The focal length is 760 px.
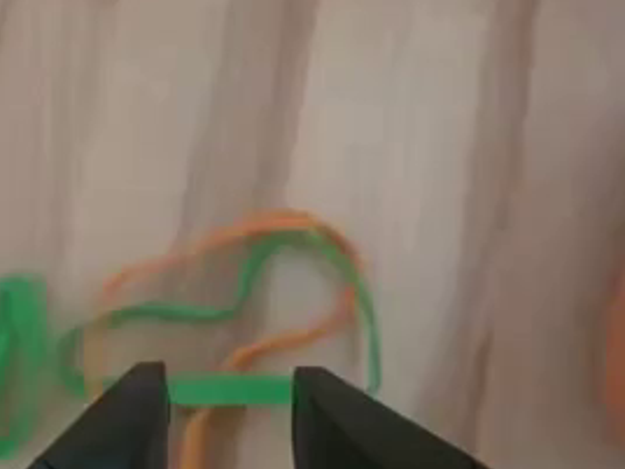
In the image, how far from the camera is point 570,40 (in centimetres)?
18.0

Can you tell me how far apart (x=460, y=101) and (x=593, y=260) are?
43 millimetres

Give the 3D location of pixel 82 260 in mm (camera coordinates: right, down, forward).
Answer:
(-50, 6, 160)

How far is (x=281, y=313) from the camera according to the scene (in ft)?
0.53

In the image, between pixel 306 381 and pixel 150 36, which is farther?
pixel 150 36

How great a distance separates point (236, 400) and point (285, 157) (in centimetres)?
5.4

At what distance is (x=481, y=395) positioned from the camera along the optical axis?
0.540 ft

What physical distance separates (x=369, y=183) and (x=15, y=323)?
82mm

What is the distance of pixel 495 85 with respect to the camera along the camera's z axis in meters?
0.18

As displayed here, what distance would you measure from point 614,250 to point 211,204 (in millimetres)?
85

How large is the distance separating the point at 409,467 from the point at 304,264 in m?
0.09

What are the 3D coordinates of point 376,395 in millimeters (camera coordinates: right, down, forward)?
(13, 34, 162)

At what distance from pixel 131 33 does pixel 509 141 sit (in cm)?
8.7

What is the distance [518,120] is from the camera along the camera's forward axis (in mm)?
176

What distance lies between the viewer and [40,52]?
168 mm

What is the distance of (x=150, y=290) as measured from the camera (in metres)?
0.16

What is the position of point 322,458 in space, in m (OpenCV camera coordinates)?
(0.001, 0.027, 0.091)

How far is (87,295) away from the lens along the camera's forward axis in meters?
0.16

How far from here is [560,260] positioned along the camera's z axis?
0.17 metres

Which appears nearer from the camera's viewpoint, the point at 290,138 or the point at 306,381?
the point at 306,381
